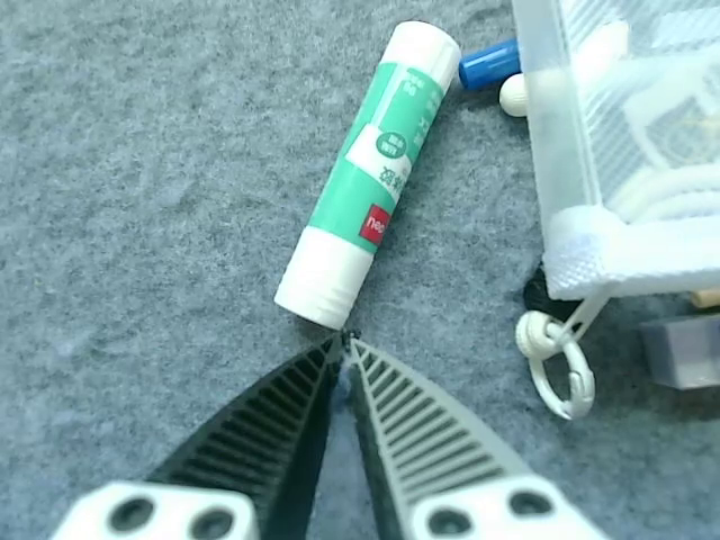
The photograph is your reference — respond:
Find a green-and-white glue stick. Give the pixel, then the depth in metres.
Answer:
(371, 169), 0.125 metres

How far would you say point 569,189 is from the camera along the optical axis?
0.346ft

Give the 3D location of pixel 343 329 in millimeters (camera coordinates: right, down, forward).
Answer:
(-4, 16, 138)

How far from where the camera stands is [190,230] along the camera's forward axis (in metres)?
0.15

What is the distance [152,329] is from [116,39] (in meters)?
0.09

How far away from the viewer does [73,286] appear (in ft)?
0.51

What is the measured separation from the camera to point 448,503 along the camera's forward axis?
0.07m

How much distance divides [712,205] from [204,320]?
12.5cm

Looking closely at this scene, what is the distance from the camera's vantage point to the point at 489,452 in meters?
0.09

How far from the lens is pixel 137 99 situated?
159mm

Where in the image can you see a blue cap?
[489,62]

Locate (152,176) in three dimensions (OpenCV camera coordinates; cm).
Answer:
(-6.3, -2.9, 15.5)

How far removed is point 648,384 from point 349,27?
129mm

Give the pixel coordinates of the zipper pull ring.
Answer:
(559, 362)

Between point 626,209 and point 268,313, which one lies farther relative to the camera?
point 268,313

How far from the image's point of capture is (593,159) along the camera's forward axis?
0.330ft

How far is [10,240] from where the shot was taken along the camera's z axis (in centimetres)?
16.0

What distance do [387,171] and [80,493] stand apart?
0.13m

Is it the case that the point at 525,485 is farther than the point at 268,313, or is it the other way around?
the point at 268,313

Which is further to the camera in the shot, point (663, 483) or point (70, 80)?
point (70, 80)
